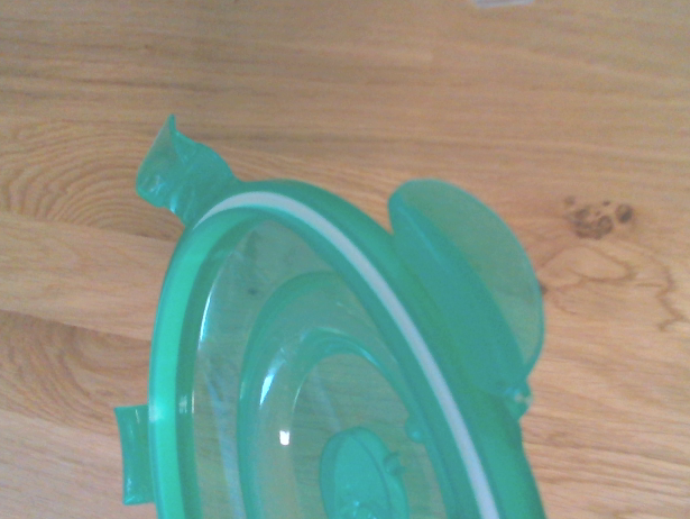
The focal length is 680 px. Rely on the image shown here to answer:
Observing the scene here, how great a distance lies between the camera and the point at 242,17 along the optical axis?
0.338m

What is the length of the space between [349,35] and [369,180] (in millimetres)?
70

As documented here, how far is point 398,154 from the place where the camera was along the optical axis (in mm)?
321

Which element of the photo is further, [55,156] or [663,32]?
[55,156]

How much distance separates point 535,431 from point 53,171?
274 millimetres

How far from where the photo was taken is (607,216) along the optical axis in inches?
11.87

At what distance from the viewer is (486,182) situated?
31.2cm

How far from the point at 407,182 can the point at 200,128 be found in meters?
0.109

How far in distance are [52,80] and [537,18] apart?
0.812 feet

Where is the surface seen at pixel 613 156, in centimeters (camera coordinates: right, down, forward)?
(11.8, -4.5, 30.0)

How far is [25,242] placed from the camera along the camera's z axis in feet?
1.184

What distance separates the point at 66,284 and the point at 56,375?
1.84 inches

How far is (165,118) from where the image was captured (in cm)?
34.7

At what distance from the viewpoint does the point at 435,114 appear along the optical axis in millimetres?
317

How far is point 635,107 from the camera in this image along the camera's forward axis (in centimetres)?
29.8

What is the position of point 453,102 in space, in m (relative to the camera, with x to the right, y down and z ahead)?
(0.050, -0.073, 0.315)

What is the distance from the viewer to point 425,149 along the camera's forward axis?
31.8 cm

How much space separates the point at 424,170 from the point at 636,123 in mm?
94

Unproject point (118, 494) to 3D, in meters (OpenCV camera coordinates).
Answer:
(-0.113, 0.118, 0.345)
